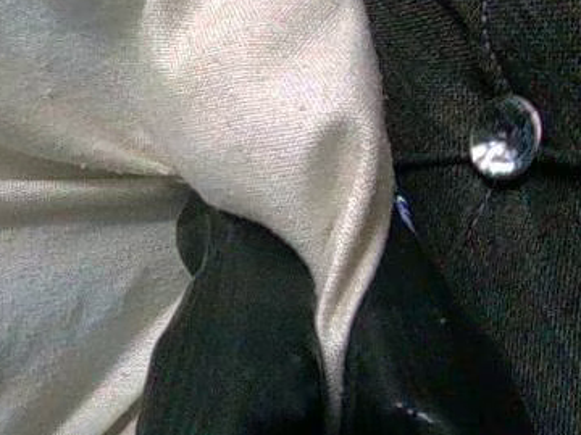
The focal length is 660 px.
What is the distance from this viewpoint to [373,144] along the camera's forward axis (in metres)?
0.06

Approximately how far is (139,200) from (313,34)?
0.04m

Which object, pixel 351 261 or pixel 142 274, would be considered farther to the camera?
pixel 142 274

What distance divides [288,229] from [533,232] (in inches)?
2.00

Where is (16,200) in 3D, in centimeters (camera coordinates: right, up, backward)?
(-3.7, 0.2, -8.7)

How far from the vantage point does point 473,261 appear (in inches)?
4.35

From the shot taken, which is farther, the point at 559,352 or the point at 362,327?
the point at 559,352

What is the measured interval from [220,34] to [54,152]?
0.096ft

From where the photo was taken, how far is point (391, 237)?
6.5 centimetres

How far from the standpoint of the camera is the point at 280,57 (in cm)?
6.5

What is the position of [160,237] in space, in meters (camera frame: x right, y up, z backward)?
(-0.019, -0.003, -0.096)

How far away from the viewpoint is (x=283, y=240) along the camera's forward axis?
0.07m

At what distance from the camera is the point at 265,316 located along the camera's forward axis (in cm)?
6.1

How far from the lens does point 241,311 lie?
2.42 inches

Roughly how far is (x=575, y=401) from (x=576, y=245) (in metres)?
0.02

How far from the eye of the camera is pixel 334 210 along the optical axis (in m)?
0.06

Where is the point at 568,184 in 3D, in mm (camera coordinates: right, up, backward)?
(39, 5, -95)

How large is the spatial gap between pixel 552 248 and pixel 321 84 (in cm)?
5.3

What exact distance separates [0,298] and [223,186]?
0.131 feet

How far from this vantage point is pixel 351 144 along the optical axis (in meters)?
0.06

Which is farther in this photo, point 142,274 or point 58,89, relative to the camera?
point 142,274
